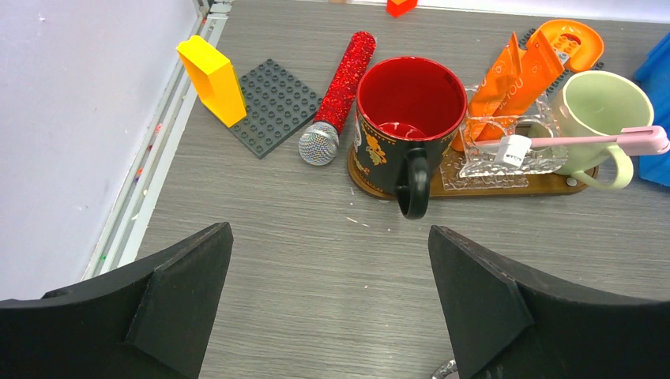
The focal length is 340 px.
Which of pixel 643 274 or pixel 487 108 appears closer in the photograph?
pixel 487 108

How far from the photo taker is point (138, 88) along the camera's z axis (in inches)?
19.90

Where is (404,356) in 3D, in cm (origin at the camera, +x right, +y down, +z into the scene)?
(7.0, 16.9, 34.5)

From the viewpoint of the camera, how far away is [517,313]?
0.078m

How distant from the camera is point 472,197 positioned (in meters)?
0.413

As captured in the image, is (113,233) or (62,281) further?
(113,233)

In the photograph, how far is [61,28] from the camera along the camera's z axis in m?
0.366

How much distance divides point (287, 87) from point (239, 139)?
0.107 metres

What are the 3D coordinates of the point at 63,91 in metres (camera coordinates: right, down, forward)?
(-0.303, -0.110, 0.378)

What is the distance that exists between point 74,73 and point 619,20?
815 mm

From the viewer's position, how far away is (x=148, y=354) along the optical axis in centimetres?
8.4

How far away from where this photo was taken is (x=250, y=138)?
1.494 feet

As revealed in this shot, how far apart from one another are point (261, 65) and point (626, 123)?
0.465 metres

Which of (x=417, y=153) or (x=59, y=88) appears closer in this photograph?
(x=417, y=153)

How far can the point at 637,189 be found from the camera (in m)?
0.426

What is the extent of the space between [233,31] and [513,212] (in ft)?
1.670

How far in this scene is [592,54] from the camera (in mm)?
499
